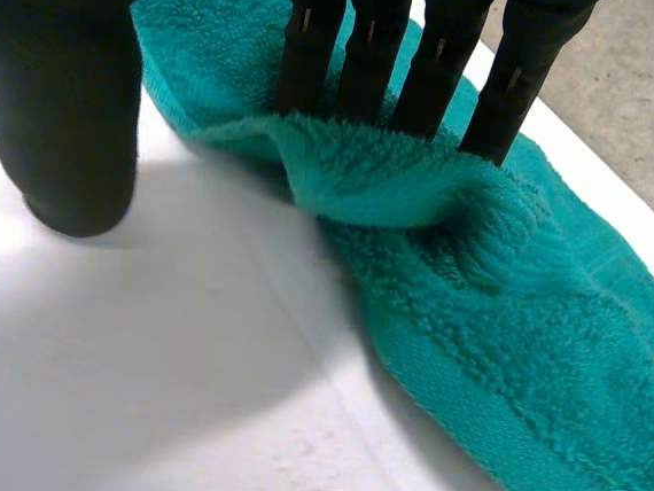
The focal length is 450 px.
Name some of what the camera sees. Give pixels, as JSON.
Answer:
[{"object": "towel", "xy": [498, 338]}]

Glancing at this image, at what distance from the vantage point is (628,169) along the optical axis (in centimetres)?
52.5

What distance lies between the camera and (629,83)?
511 millimetres

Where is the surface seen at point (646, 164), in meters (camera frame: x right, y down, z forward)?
(0.359, -0.091, 0.514)

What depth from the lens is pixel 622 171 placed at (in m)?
0.53

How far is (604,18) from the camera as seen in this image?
0.52 metres

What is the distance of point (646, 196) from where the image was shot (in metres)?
0.52

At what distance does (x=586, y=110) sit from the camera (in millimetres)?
544

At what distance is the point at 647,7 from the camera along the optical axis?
0.49m

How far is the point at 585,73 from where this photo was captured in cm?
53.7

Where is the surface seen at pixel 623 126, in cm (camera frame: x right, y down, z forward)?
(34.0, -13.7, 52.2)
